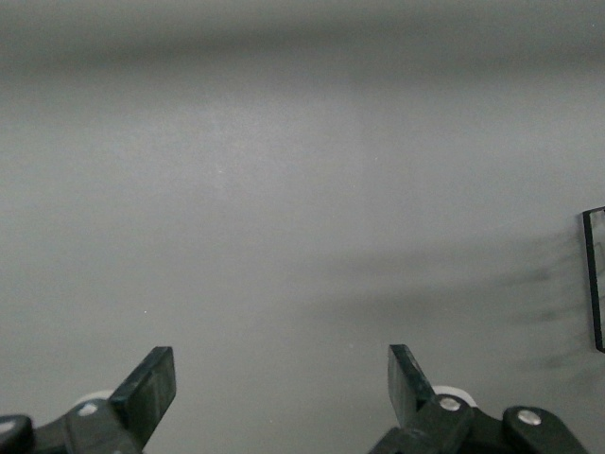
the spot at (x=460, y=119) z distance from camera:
21.0 inches
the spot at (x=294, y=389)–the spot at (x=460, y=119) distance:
19.1 inches
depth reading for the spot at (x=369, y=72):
20.7 inches
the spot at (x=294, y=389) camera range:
23.0 inches
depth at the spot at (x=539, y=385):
22.9 inches
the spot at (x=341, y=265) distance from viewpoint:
22.0 inches
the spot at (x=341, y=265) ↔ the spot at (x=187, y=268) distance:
9.3 inches
